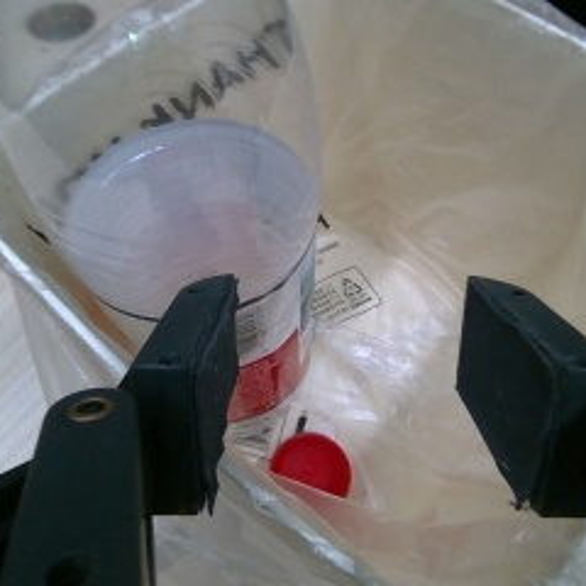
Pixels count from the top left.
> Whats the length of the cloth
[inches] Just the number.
not in frame
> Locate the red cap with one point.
311,467
